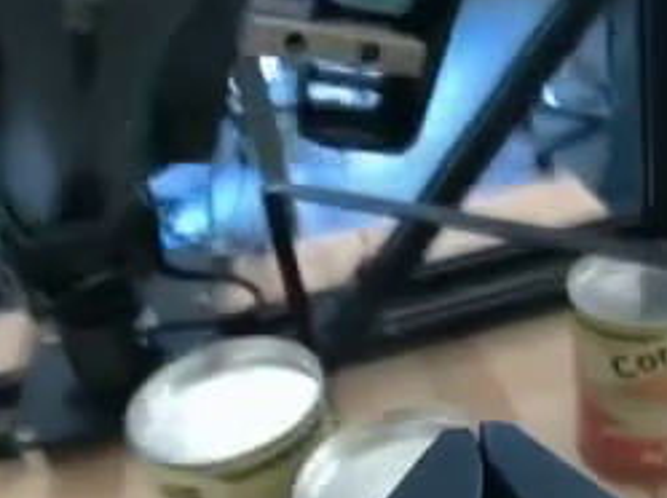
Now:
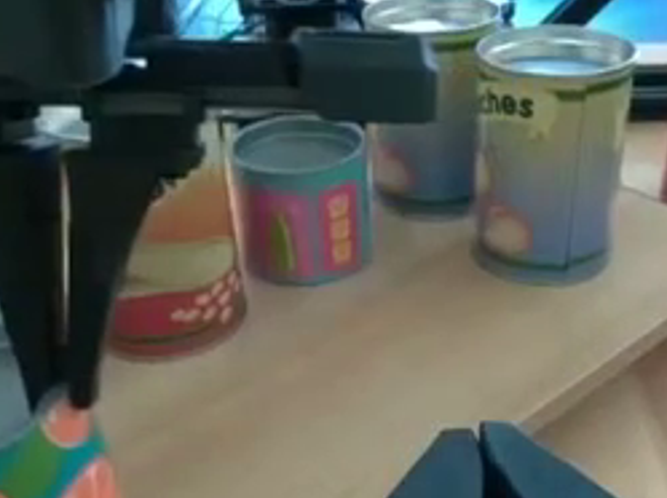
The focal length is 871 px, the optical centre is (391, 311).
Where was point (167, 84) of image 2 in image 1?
moved
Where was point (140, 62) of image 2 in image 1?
moved
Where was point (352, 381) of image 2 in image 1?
out of view
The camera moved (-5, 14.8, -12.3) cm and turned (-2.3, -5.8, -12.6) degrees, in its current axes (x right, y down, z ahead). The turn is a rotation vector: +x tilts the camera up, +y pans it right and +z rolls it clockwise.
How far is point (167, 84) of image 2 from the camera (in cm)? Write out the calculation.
Match in image 1: it moved, so can't triangulate
Depth ≈ 20.4 cm
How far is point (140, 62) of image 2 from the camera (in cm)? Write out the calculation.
Match in image 1: it moved, so can't triangulate
Depth ≈ 20.4 cm
